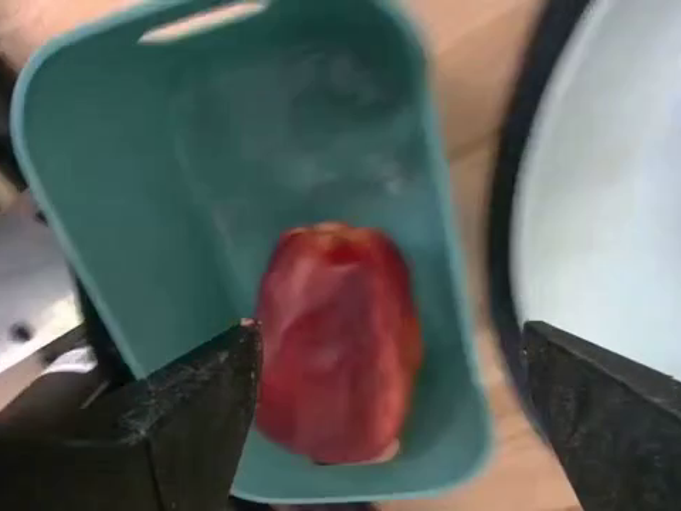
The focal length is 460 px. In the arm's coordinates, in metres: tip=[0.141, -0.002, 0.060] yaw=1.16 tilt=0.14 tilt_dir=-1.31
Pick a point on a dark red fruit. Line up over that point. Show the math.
Dark red fruit: pixel (336, 341)
Going straight down, the gripper lands at: (400, 229)
Error right in the picture ≈ -0.019 m
Error up in the picture ≈ -0.025 m
Picture right, in the arm's axes = (cos(yaw), sin(yaw)) = (cos(1.16), sin(1.16)) = (0.399, 0.917)
Picture up, in the arm's axes = (-sin(yaw), cos(yaw)) = (-0.917, 0.399)
Move = error right · picture right + error up · picture up = -0.019 · (0.399, 0.917) + (-0.025) · (-0.917, 0.399) = (0.015, -0.027) m
New position = tip + move = (0.141, -0.002) + (0.015, -0.027) = (0.156, -0.029) m
Length of the move = √(0.015² + (-0.027)²) = 0.031 m
Already lined up (within 0.02 m)? 0.031 ≥ 0.02, so no
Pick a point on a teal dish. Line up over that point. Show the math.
Teal dish: pixel (179, 171)
Going straight down, the gripper lands at: (400, 229)
Error right in the picture ≈ -0.084 m
Error up in the picture ≈ 0.021 m
Picture right, in the arm's axes = (cos(yaw), sin(yaw)) = (cos(1.16), sin(1.16)) = (0.399, 0.917)
Picture up, in the arm's axes = (-sin(yaw), cos(yaw)) = (-0.917, 0.399)
Move = error right · picture right + error up · picture up = -0.084 · (0.399, 0.917) + 0.021 · (-0.917, 0.399) = (-0.053, -0.069) m
New position = tip + move = (0.141, -0.002) + (-0.053, -0.069) = (0.088, -0.071) m
Length of the move = √((-0.053)² + (-0.069)²) = 0.087 m
Already lined up (within 0.02 m)? 0.087 ≥ 0.02, so no
